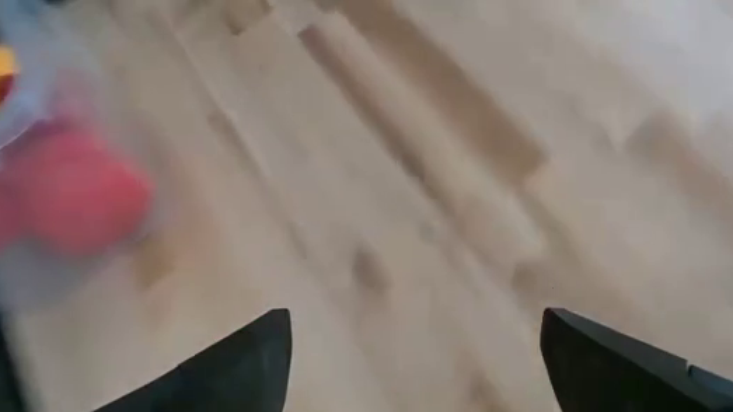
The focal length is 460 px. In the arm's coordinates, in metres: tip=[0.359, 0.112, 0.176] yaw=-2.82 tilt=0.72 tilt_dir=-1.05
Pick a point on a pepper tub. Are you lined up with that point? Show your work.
Pepper tub: pixel (10, 124)
Spot straight below the gripper: (452, 380)
Offset right in the image ≈ -0.196 m
Offset up in the image ≈ 0.108 m
Image right, in the arm's axes = (cos(yaw), sin(yaw)) = (cos(-2.82), sin(-2.82)) = (-0.949, -0.316)
Image up, in the arm's axes = (-sin(yaw), cos(yaw)) = (0.316, -0.949)
Move = offset right × image right + offset up × image up = -0.196 × (-0.949, -0.316) + 0.108 × (0.316, -0.949) = (0.220, -0.041) m
Target = tip + move = (0.359, 0.112) + (0.220, -0.041) = (0.579, 0.071) m
Distance to move = √(0.220² + (-0.041)²) = 0.224 m
Lined up (within 0.02 m)? 0.224 ≥ 0.02, so no
